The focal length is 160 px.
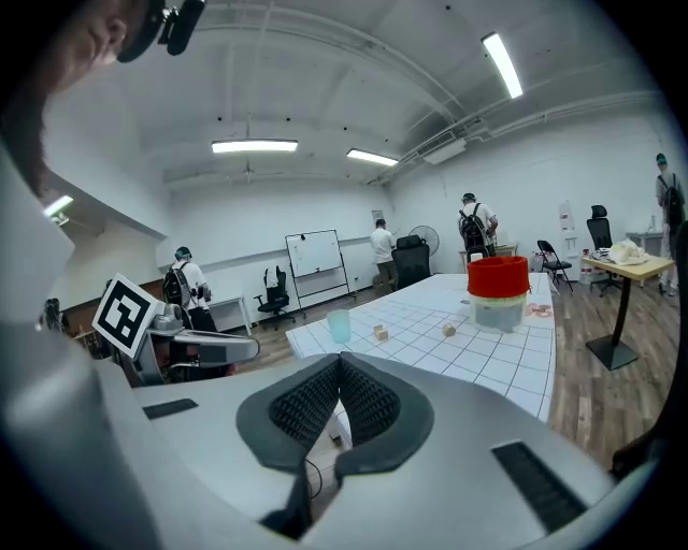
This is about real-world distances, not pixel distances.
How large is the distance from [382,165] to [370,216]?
4.790 ft

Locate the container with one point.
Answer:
(499, 292)

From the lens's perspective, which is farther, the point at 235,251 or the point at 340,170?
the point at 340,170

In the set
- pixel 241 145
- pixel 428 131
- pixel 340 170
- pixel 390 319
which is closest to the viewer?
pixel 390 319

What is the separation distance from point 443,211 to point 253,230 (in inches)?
175.35

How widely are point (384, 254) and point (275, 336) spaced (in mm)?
2536

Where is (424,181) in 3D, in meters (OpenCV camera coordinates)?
(2.200, -2.454, 3.749)

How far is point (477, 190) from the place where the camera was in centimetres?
266.1

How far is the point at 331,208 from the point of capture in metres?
3.974

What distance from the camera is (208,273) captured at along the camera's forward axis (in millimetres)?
2710

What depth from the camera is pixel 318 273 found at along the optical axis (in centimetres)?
380.5

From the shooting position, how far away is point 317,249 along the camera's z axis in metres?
3.586

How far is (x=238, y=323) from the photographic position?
9.790 feet

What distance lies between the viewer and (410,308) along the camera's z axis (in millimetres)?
686

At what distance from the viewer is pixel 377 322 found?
62.8cm

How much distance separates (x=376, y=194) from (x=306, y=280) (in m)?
3.334

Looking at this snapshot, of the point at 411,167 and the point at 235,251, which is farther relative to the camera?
the point at 411,167

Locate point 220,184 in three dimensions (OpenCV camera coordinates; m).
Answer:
(-2.583, -1.885, 2.740)
